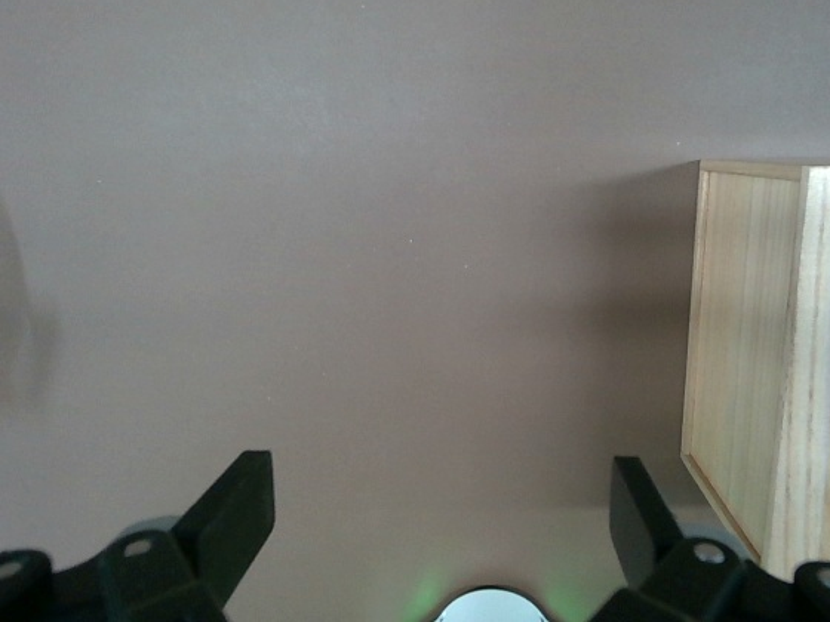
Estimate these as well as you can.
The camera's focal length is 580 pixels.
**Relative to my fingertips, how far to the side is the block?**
right: 270 millimetres

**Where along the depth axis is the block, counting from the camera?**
approx. 440 millimetres

